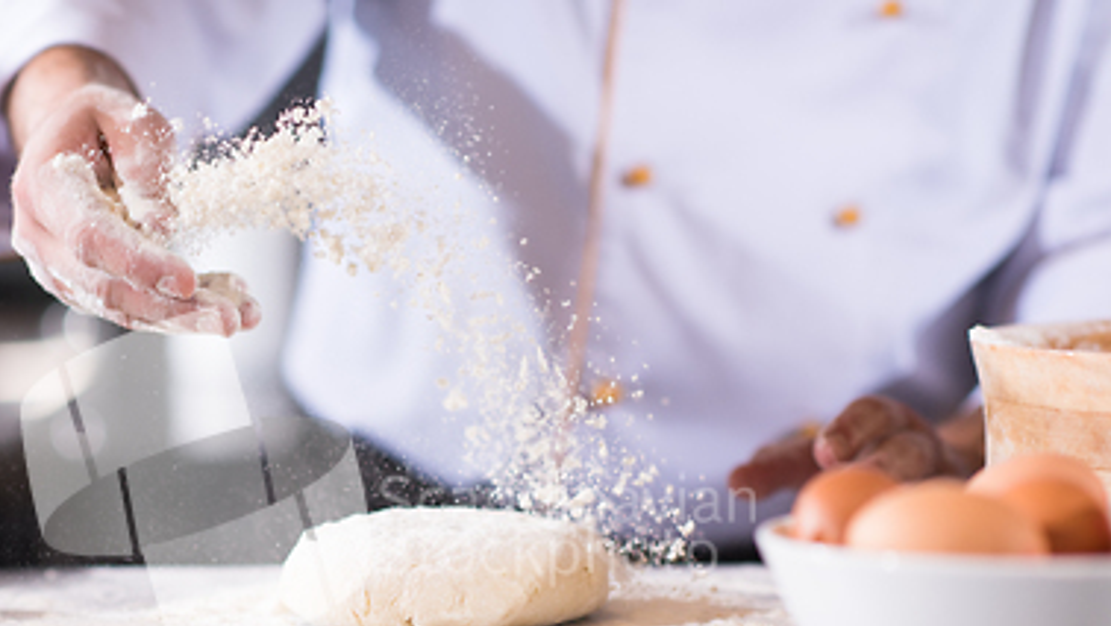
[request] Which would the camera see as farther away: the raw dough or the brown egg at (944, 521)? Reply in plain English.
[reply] Checking the raw dough against the brown egg at (944, 521), the farther from the camera turns out to be the raw dough.
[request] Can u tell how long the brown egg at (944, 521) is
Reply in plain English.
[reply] The longest measurement of the brown egg at (944, 521) is around 5.9 centimetres.
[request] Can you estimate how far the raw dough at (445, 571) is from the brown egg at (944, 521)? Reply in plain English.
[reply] Measured in 3D, the distance from the brown egg at (944, 521) to the raw dough at (445, 571) is 28.3 centimetres.
